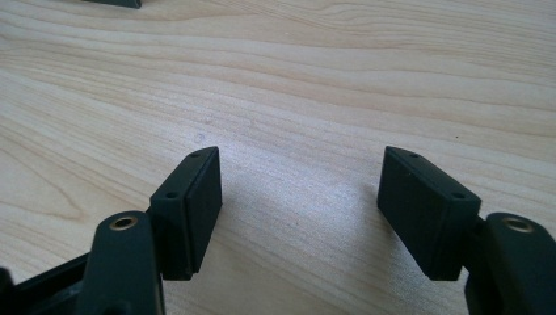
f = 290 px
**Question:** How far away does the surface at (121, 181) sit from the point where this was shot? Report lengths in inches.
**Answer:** 5 inches

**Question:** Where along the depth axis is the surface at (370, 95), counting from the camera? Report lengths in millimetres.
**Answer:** 136 millimetres

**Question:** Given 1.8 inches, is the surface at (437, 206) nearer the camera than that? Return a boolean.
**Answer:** false

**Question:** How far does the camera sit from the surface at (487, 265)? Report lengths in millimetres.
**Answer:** 61 millimetres

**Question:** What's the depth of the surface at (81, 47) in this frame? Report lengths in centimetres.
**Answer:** 15 centimetres

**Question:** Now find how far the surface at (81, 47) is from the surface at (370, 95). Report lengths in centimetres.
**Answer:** 15 centimetres

